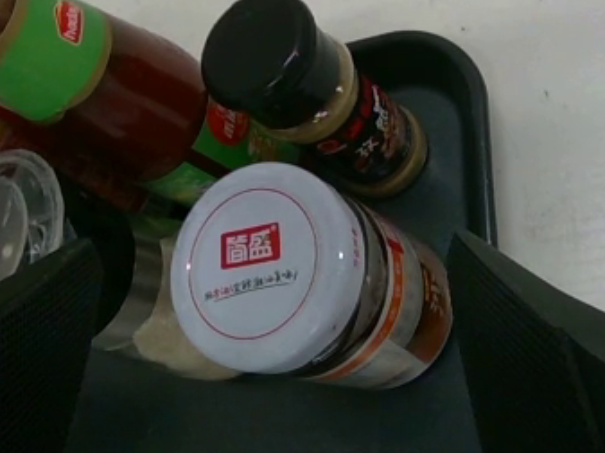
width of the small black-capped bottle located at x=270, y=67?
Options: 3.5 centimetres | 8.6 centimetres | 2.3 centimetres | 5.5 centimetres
3.5 centimetres
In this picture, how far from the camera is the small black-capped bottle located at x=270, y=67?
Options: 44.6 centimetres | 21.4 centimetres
21.4 centimetres
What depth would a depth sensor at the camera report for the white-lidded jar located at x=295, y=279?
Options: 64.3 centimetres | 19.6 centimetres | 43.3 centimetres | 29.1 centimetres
19.6 centimetres
